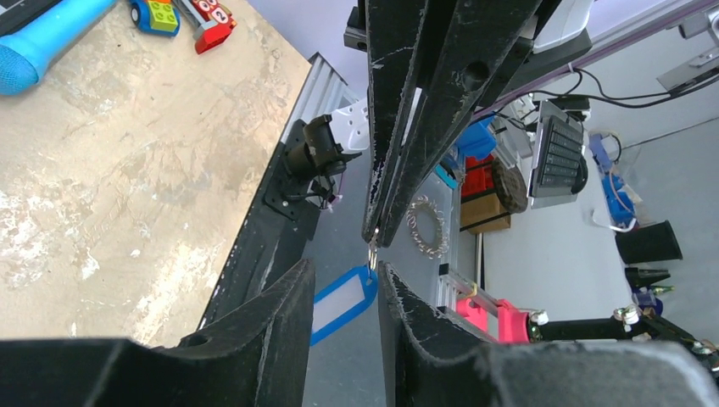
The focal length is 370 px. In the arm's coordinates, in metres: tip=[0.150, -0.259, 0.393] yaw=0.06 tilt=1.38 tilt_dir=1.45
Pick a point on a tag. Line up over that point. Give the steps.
Tag: pixel (343, 303)
Where the gripper would land: (102, 340)
Offset right in the image ≈ 0.009 m
Offset up in the image ≈ -0.013 m, ignoring height (the point only appears above the landing spot because of the viewpoint)
Image right, in the arm's axes = (cos(yaw), sin(yaw)) = (cos(0.06), sin(0.06)) = (0.998, 0.060)
Image up, in the arm's axes = (-sin(yaw), cos(yaw)) = (-0.060, 0.998)
Move = offset right × image right + offset up × image up = 0.009 × (0.998, 0.060) + (-0.013) × (-0.060, 0.998) = (0.010, -0.012) m
Target = tip + move = (0.150, -0.259) + (0.010, -0.012) = (0.160, -0.271) m
Length of the move = √(0.010² + (-0.012)²) = 0.016 m
Lined up already (within 0.02 m)? 0.016 < 0.02, so yes
